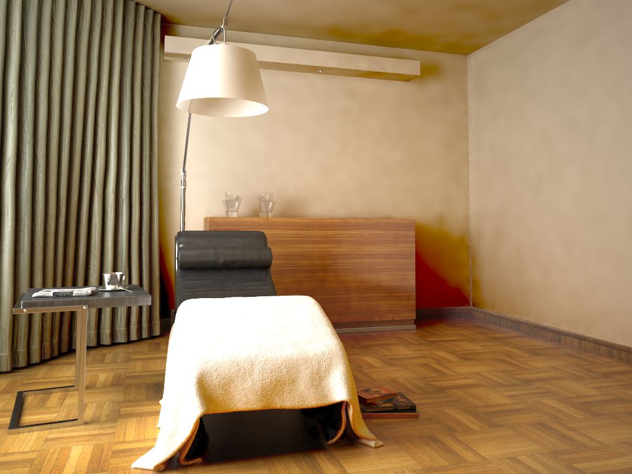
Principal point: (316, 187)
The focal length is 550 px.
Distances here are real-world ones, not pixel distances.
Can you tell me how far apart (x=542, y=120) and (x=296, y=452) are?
3211mm

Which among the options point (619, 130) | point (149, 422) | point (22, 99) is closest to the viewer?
point (149, 422)

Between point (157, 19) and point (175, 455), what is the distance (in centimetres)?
327

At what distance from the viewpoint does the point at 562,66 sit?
4001 mm

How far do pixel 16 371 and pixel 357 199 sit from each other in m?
2.85

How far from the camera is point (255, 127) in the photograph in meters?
4.60

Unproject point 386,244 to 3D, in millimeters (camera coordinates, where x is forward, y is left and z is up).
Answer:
(4394, -565, -453)

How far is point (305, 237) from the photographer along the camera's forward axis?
13.8 ft

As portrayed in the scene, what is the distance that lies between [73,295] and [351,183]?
2.84m

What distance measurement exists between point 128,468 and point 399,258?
2.89m

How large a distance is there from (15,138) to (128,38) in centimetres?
121

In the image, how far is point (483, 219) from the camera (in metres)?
4.91

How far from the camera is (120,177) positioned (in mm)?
3875

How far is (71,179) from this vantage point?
3547mm

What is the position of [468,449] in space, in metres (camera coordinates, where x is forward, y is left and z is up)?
(2.05, -0.57, -0.98)

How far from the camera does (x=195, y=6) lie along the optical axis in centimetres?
409

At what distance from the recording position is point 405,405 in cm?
242

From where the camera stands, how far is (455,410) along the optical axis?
2.49 m

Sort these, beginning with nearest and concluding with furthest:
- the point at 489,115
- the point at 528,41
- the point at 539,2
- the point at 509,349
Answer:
the point at 509,349, the point at 539,2, the point at 528,41, the point at 489,115

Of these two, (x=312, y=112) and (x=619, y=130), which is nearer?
(x=619, y=130)

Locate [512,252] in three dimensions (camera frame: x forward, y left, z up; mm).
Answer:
(4502, -1624, -535)

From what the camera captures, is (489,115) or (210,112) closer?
(210,112)

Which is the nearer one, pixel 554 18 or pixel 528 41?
pixel 554 18
